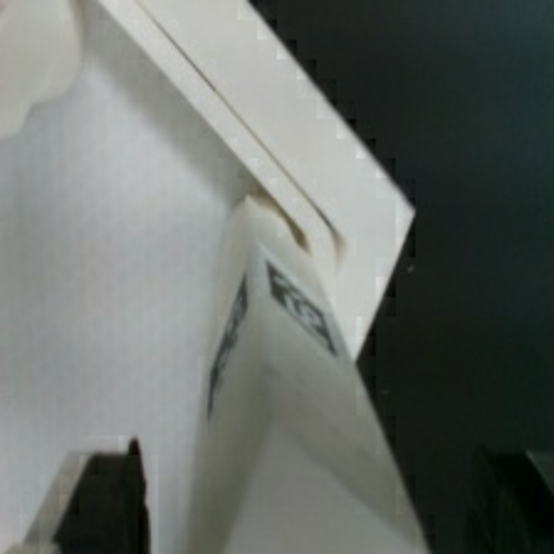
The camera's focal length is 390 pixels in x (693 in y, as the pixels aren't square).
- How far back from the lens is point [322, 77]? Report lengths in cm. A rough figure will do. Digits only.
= 18
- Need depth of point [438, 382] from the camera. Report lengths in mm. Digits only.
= 209
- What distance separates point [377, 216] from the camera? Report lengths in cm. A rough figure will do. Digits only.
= 16
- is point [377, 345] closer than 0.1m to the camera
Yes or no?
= No
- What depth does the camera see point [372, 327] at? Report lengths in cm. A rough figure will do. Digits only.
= 20
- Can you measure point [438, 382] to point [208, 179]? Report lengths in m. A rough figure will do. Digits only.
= 0.13
